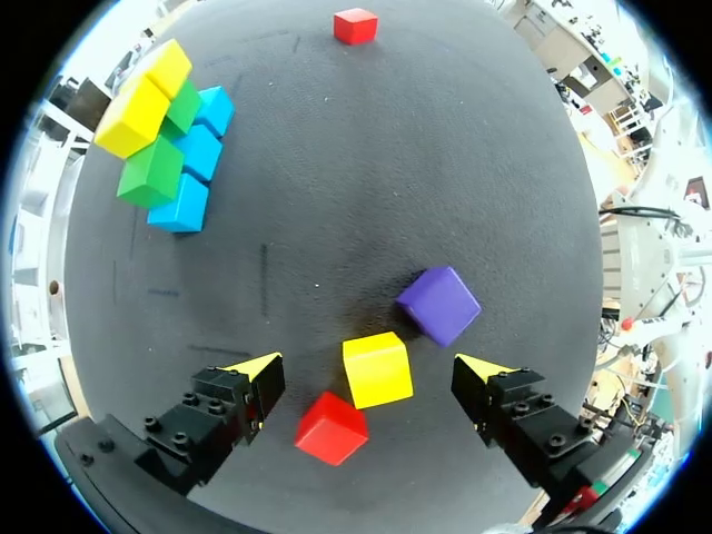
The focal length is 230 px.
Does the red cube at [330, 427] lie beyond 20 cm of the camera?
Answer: no
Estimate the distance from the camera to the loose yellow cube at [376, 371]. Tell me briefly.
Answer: 10.4 cm, roughly.
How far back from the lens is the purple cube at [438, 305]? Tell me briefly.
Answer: 10.7 cm.
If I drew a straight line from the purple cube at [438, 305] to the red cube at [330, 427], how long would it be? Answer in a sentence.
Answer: I get 8.4 cm.
